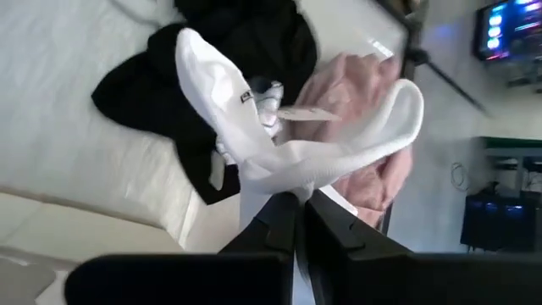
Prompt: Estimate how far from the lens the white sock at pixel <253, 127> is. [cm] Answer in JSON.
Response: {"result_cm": 12.1}

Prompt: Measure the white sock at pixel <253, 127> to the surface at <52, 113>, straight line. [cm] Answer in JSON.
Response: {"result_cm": 30.5}

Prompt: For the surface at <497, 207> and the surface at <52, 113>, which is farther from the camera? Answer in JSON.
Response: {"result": "surface at <497, 207>"}

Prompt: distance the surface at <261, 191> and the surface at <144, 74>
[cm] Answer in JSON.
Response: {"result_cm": 29.2}

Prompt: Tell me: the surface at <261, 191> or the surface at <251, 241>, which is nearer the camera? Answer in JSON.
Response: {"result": "surface at <251, 241>"}

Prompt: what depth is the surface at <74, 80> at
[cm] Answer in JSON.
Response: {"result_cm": 31.9}

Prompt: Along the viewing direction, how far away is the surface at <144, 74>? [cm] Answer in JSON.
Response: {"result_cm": 33.1}

